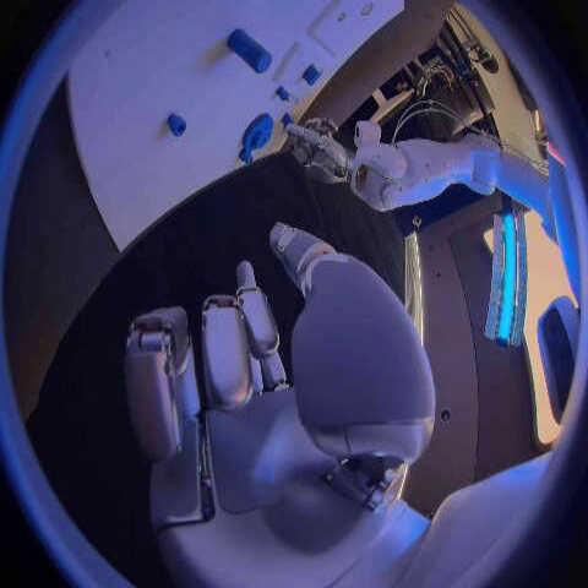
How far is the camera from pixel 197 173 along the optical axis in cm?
19.6

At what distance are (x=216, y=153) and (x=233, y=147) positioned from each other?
0.118ft

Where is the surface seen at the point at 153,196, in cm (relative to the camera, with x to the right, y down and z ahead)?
(-16.6, -9.5, 14.8)

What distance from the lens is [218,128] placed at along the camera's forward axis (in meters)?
0.15

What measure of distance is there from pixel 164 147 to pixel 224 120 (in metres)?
0.08

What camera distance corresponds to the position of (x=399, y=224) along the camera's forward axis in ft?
6.86

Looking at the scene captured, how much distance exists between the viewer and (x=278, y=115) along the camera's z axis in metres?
0.23

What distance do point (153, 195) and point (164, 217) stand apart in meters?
0.06

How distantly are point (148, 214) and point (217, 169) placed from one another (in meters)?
0.13

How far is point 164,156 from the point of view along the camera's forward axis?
0.12 metres

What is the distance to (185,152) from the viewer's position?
14.2cm

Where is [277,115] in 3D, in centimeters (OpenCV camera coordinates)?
(-2.2, -25.2, 22.7)

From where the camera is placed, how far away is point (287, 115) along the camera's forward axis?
24.3 centimetres

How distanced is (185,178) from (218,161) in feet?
0.20

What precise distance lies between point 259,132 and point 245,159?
0.05m

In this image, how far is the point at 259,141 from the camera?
22.6cm

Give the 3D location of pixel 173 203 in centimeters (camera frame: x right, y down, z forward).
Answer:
(-17.4, -10.8, 19.7)

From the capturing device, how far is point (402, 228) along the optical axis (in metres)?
2.09
